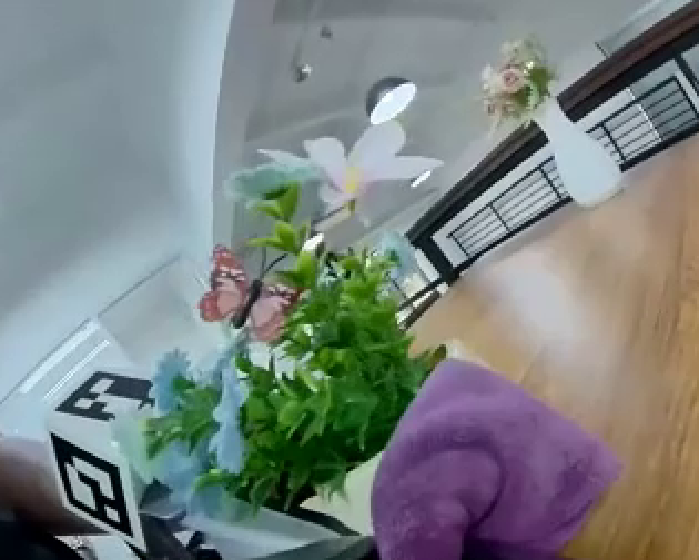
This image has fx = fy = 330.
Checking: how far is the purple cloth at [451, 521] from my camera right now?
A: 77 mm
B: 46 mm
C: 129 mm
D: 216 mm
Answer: A
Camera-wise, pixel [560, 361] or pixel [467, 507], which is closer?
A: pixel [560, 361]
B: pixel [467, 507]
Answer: B
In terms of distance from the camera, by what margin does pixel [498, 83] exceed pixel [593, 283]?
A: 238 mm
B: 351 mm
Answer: A
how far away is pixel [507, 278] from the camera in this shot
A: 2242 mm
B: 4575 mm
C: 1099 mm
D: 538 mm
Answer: D
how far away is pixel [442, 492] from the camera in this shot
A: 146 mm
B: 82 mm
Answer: B
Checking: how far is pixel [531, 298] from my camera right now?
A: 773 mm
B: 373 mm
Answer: B
